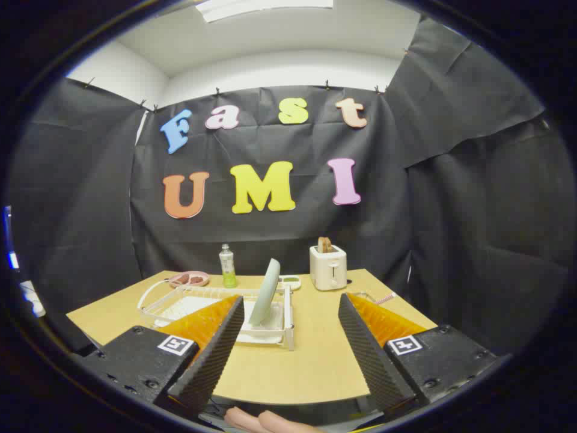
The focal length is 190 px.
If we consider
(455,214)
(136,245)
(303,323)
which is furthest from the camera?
(136,245)

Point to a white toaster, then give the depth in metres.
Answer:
(328,267), 0.685 metres

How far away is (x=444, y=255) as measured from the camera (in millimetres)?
667

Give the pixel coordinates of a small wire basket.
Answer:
(376, 297)

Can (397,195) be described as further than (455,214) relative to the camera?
Yes

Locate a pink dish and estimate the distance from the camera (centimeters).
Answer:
[189,278], 81.0 centimeters

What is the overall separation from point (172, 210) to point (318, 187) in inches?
34.75

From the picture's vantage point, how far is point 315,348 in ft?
1.07

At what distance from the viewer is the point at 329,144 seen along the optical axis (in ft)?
3.50

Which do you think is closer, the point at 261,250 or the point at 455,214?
the point at 455,214

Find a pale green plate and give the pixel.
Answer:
[265,291]

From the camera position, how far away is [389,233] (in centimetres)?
101.8

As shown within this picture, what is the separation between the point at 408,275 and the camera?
3.266 ft

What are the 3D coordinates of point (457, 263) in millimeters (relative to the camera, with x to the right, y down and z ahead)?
(730, 227, 569)

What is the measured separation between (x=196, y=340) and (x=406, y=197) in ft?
4.07

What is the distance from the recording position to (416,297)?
83.5 centimetres

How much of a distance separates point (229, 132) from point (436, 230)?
1.33 metres

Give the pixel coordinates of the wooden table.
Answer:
[295, 361]

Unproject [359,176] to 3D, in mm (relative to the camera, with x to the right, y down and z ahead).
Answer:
(406, -267, 1047)

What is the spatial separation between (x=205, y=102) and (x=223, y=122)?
0.32 metres

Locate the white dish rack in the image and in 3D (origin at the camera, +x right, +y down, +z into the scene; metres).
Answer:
[267, 332], at (-0.048, 0.283, 0.342)

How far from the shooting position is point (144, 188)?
3.303ft

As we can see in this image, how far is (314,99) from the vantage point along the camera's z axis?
3.559 feet
